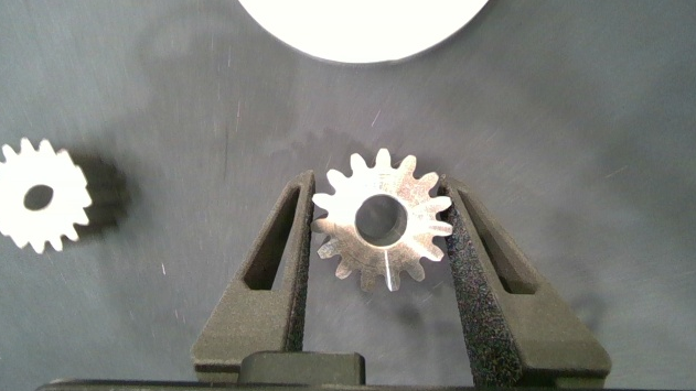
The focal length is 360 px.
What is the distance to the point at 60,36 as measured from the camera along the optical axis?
0.165 metres

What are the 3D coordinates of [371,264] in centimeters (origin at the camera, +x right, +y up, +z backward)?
(0.7, -2.0, -10.4)

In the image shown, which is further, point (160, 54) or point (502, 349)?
point (160, 54)

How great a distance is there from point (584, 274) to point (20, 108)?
279 mm

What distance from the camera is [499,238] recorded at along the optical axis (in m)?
0.093

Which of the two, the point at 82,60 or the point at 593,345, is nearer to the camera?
the point at 593,345

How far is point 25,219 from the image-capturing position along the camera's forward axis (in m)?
0.144

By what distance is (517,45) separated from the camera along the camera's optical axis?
0.546 ft

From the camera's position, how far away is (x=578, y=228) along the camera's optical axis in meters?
0.170

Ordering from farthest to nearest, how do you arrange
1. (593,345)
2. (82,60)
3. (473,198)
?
(82,60) → (473,198) → (593,345)

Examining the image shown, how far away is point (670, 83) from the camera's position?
16.6 cm

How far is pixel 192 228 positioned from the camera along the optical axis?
0.554 feet

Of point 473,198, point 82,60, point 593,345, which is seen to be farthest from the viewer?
point 82,60

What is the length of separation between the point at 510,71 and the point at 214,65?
0.454 ft

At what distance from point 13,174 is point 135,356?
9.6 centimetres

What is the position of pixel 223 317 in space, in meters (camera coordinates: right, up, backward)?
(-0.024, -0.024, -0.069)

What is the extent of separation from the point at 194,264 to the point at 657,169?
0.735 feet

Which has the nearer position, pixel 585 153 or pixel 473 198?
pixel 473 198

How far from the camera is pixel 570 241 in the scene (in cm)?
17.0

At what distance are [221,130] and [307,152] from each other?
42 mm

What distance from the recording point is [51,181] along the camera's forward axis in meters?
0.144

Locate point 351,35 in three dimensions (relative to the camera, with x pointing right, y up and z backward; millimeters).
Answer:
(1, 72, -161)

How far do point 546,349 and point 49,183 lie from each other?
18.0cm
